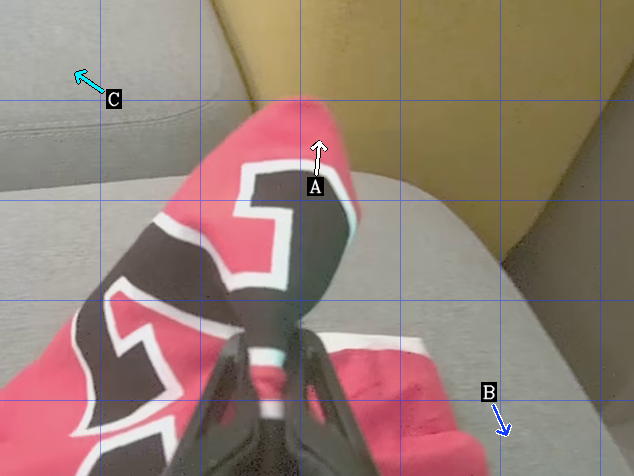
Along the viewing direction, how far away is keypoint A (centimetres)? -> Estimated at 11.7cm.
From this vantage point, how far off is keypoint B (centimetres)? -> Roughly 29.4cm from the viewpoint.
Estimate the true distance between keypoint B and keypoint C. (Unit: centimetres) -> That's roughly 42.6cm.
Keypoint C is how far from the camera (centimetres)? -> Its depth is about 49.2cm.
